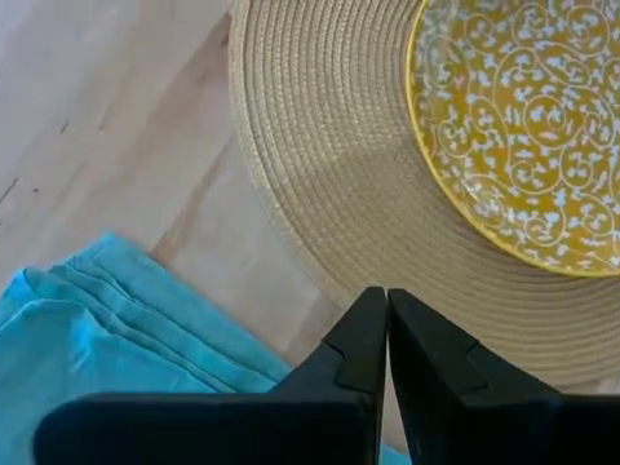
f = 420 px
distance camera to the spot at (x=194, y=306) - 21 centimeters
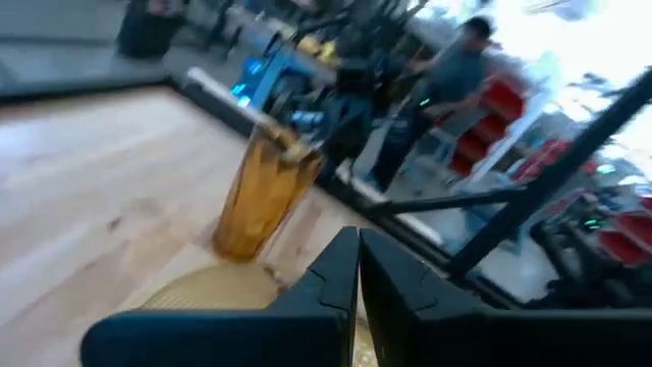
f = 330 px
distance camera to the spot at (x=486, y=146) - 342 centimeters
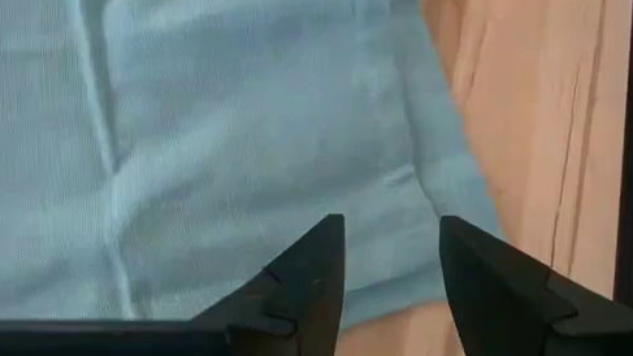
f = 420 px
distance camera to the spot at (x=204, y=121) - 16 centimeters
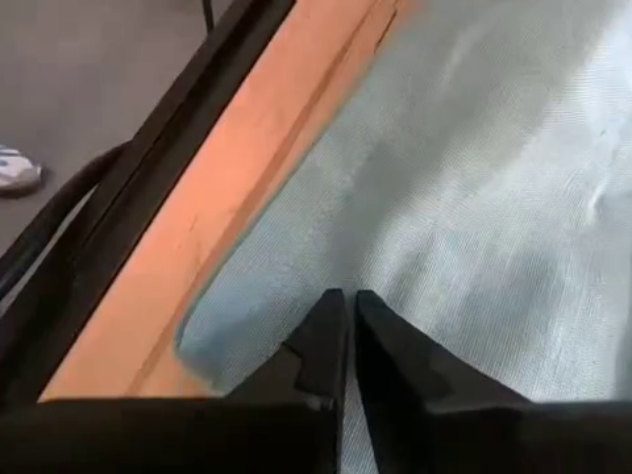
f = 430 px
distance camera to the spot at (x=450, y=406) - 5 centimeters
